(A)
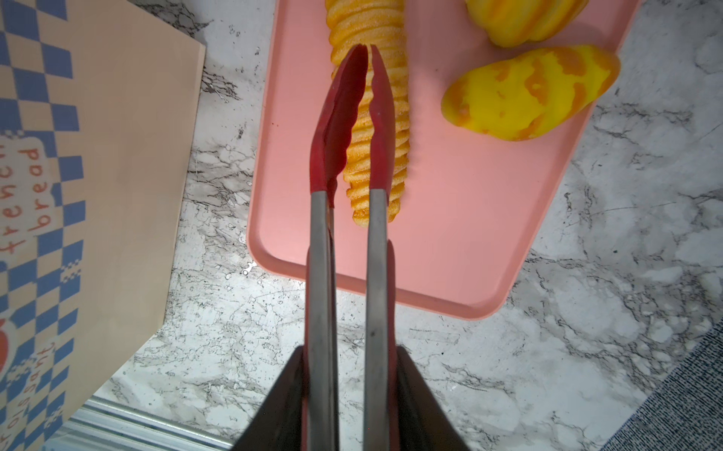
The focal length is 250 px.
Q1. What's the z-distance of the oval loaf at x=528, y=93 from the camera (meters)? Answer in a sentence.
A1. The distance from the camera to the oval loaf at x=528, y=93 is 0.183m.

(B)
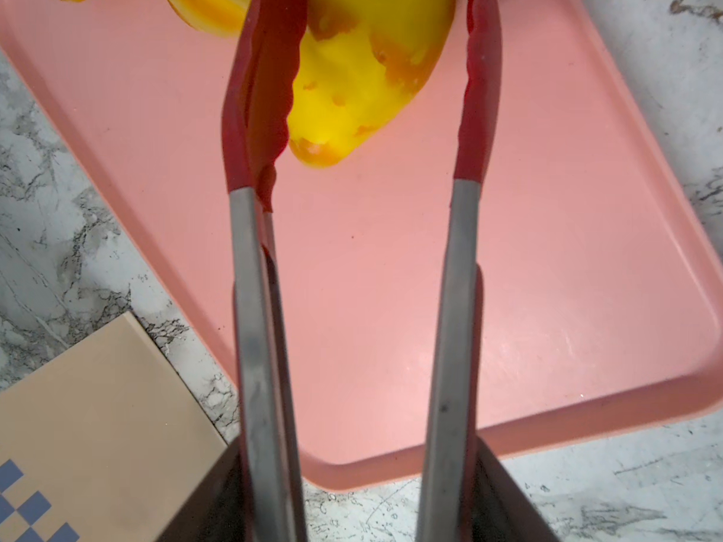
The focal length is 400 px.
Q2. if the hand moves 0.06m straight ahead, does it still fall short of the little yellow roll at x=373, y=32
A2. Yes.

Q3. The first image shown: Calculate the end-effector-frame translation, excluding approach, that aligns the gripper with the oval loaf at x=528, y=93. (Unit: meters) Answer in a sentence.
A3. Lining up the fingers on the oval loaf at x=528, y=93 means moving them 0.131m right and 0.081m up.

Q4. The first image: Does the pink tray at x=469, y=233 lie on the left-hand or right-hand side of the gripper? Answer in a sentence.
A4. To line up with the pink tray at x=469, y=233, the gripper must shift right.

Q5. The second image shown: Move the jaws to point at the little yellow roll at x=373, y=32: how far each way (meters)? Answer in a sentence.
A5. To line the gripper up with the little yellow roll at x=373, y=32, it should move 0.007m right and 0.084m up.

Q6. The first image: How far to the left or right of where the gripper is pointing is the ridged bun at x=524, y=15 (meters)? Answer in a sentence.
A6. Seen from the wrist camera, the ridged bun at x=524, y=15 is offset from the fingertips by 0.121m right.

